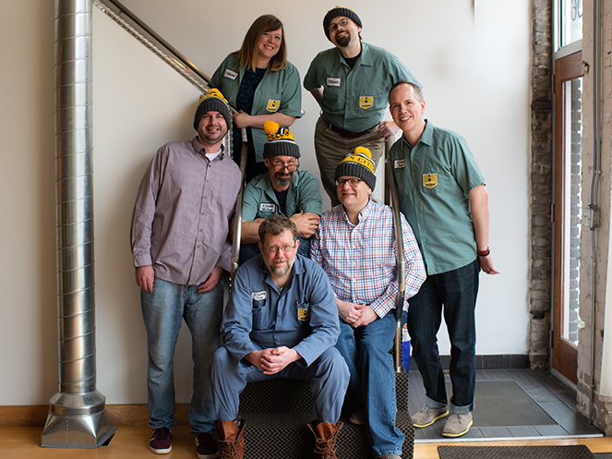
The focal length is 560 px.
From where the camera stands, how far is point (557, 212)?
4.06 m

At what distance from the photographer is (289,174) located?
3031 mm

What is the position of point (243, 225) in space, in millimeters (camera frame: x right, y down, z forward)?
(-337, -20, 3001)

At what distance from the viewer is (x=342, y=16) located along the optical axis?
3.07m

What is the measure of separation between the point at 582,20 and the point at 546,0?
0.73m

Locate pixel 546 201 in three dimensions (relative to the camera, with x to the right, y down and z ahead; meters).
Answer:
(1.78, -0.21, 4.15)

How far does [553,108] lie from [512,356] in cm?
186

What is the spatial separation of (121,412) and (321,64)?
2.37 meters

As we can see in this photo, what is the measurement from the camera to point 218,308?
9.98ft

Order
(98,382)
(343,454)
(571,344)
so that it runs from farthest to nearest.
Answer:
(571,344)
(98,382)
(343,454)

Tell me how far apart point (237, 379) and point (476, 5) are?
10.3 ft

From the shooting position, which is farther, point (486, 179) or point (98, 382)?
point (486, 179)

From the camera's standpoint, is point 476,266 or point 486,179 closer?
point 476,266

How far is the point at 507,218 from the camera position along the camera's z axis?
4.17 metres

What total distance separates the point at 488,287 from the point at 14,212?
3.26m

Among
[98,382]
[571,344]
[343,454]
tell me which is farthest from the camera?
[571,344]

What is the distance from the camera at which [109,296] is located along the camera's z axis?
3.25 metres

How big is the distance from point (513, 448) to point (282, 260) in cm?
155

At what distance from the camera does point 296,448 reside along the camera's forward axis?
108 inches

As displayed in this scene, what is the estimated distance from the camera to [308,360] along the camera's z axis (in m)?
2.55

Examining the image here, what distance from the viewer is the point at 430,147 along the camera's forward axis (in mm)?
2893

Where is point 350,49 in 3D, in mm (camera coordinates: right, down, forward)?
(250, -1016, 3161)

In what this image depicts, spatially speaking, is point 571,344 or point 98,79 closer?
point 98,79
